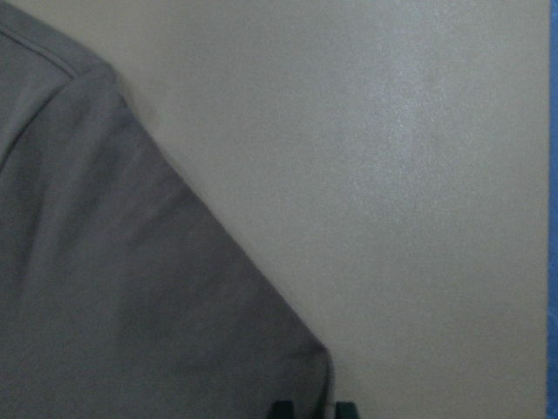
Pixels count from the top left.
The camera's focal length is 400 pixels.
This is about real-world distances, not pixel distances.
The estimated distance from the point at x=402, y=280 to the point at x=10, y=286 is 17 cm.
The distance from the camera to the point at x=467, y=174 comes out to 17 cm.
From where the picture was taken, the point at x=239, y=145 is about 18 cm away.
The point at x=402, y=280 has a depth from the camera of 17 cm.
